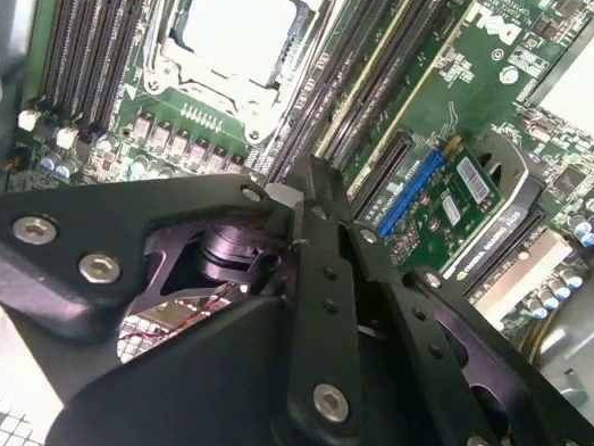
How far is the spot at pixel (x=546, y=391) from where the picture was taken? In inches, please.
~3.8 in
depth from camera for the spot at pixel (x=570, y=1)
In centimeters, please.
~18.9 cm
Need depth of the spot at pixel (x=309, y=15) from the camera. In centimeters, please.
~19.5 cm
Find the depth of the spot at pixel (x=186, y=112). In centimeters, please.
~22.7 cm
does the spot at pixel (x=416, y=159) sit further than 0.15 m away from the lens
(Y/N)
Y
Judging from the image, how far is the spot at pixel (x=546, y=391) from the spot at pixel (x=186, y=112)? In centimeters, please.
~19.4 cm
